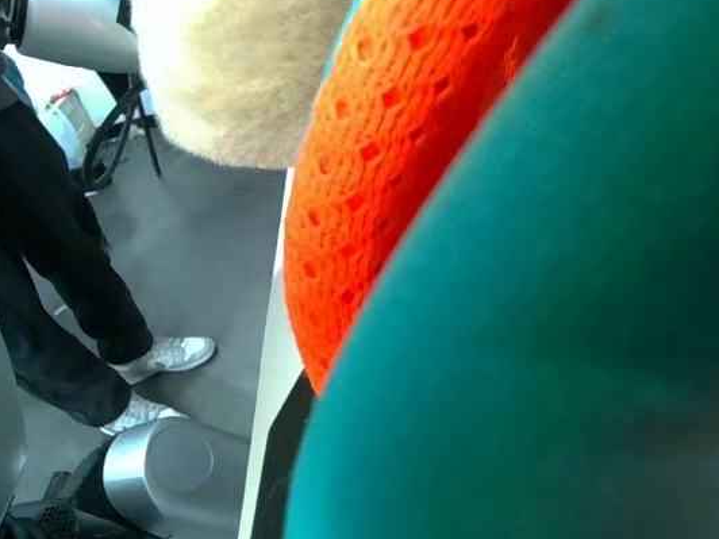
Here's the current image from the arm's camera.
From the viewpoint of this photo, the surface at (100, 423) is forty inches away.
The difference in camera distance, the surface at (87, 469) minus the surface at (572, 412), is twelve inches.
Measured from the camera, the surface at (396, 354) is two inches away.
